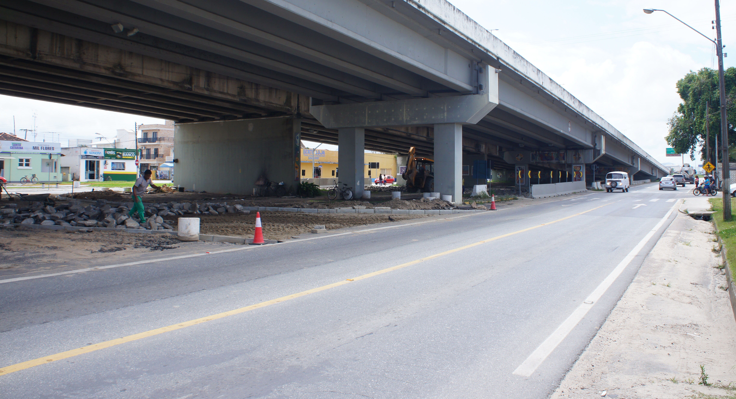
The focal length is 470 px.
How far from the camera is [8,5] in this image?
43.7 ft

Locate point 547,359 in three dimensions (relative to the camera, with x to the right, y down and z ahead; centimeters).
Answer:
(161, 144, 419)

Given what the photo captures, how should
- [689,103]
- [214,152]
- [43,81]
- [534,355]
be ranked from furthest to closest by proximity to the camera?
[689,103]
[214,152]
[43,81]
[534,355]

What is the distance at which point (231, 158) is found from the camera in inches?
1342

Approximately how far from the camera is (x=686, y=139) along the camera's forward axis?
6950 cm

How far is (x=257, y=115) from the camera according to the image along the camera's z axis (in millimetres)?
32156

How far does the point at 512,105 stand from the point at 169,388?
89.6ft

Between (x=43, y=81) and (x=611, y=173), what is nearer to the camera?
(x=43, y=81)

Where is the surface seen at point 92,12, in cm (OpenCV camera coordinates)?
(-775, -527, 1312)

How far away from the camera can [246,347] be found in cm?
428

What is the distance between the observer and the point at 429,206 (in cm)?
2114

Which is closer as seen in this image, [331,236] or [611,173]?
[331,236]

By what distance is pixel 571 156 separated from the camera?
5244cm

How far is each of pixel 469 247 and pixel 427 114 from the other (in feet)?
52.0

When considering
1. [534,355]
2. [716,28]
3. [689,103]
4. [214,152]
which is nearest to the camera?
[534,355]

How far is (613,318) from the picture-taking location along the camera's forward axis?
5492 millimetres

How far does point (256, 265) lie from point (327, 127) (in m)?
20.9

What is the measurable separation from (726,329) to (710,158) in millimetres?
69345

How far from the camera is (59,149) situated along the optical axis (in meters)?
53.6

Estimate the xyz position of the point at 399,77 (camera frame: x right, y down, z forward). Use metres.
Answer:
(1.47, -5.78, 22.06)

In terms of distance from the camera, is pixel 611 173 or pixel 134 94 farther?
pixel 611 173

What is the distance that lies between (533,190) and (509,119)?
5.53 meters

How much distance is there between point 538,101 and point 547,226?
1938cm
